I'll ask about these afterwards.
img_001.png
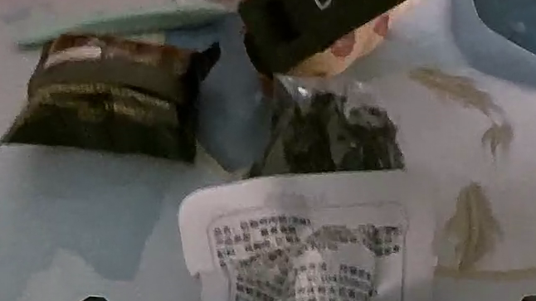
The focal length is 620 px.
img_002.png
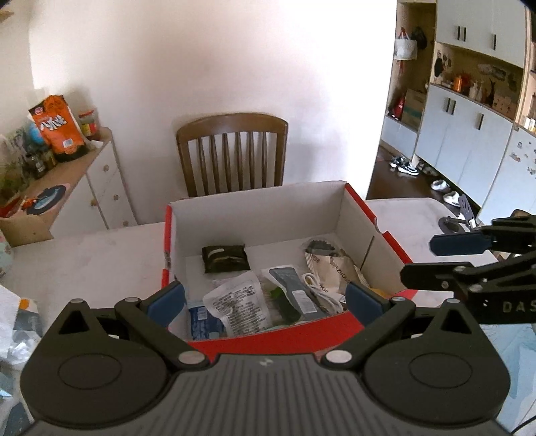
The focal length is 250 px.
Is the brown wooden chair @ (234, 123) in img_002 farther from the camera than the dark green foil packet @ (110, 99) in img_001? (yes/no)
Yes.

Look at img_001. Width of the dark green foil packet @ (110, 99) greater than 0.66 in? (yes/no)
Yes.

